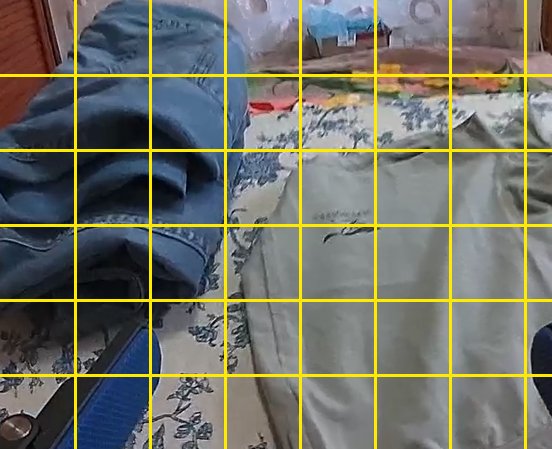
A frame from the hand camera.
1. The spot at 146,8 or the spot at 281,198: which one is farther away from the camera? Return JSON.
{"estimate": "spot at 146,8"}
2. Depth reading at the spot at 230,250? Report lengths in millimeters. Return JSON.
{"estimate_mm": 301}
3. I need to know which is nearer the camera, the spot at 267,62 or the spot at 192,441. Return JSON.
{"estimate": "spot at 192,441"}
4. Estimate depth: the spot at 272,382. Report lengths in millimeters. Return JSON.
{"estimate_mm": 208}
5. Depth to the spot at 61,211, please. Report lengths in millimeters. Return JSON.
{"estimate_mm": 248}
